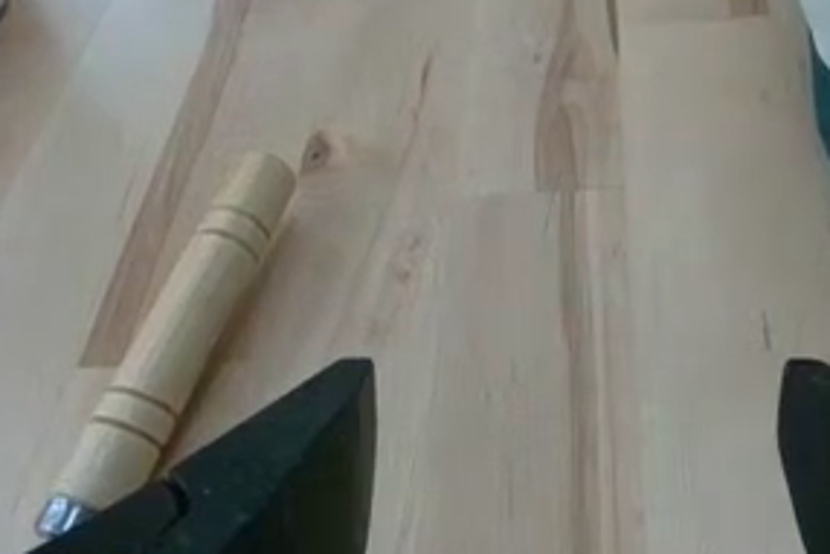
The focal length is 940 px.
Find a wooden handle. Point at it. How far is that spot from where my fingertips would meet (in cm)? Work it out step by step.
Where the fingertips would meet: at (583, 398), depth ≈ 11.0 cm
Wooden handle: at (123, 442), depth ≈ 19.1 cm
Forward = object depth - fingertip depth = 19.1 - 11.0 = 8.1 cm
Right of the fingertips ≈ -8.6 cm
Down from the fingertips ≈ 2.3 cm
Total distance = √(forward² + right² + down²) = √(8.1² + (-8.6)² + 2.3²) = 12.0 cm
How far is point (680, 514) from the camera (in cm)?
17.8
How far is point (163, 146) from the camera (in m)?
0.27
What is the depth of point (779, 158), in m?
0.23
